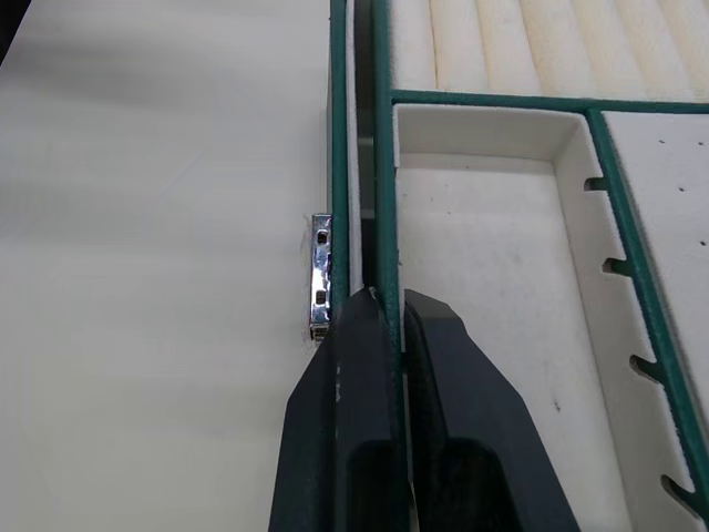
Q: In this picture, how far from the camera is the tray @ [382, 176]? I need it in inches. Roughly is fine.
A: 4 inches.
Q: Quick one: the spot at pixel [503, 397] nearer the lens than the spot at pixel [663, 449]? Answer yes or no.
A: Yes.
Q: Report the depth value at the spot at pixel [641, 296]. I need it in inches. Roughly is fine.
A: 4 inches.
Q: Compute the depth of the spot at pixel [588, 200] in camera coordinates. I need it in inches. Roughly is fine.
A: 5 inches.
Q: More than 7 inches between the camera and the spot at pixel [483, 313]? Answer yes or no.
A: No.
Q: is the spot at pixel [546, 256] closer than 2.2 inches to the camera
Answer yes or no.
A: No.
